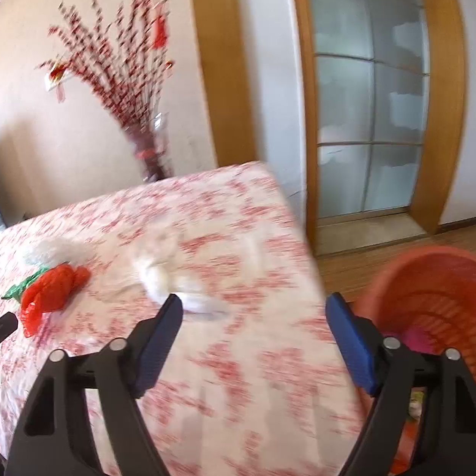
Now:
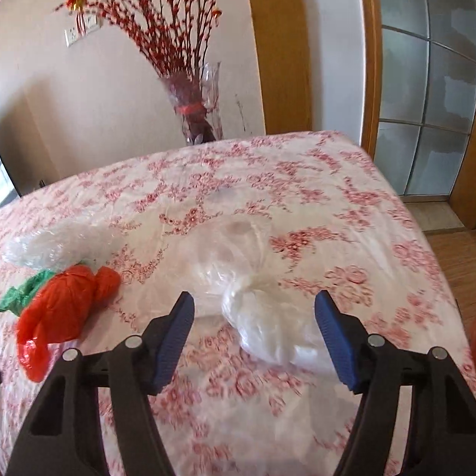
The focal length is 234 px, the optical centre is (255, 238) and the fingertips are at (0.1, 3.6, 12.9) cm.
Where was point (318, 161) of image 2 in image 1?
[231, 188]
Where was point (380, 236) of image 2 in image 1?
[258, 235]
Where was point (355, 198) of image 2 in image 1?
[249, 211]
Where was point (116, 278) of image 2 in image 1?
[88, 272]
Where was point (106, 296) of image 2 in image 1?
[81, 282]
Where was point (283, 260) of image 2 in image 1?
[186, 254]
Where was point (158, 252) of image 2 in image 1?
[115, 256]
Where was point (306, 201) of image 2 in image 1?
[212, 217]
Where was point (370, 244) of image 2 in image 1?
[249, 240]
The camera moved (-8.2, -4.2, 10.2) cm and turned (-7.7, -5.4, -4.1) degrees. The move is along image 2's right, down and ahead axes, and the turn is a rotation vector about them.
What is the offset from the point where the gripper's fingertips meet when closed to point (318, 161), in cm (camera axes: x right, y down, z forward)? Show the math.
Same point in image 1: (231, 188)
Lens distortion: too large to triangulate
Estimated depth ≈ 29.9 cm
Right of the camera ≈ 8.6 cm
Down from the camera ≈ -10.6 cm
Offset = (right, down, depth) − fingertips = (8.6, -10.6, 29.9) − (0.1, 3.6, 12.9) = (8.5, -14.2, 17.0) cm
Between the fingers? no
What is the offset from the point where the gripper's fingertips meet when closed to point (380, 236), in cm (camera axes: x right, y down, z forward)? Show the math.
Same point in image 1: (258, 235)
Lens distortion: too large to triangulate
Estimated depth ≈ 19.3 cm
Right of the camera ≈ 11.4 cm
Down from the camera ≈ -0.2 cm
Offset = (right, down, depth) − fingertips = (11.4, -0.2, 19.3) − (0.1, 3.6, 12.9) = (11.3, -3.8, 6.4) cm
Between the fingers? no
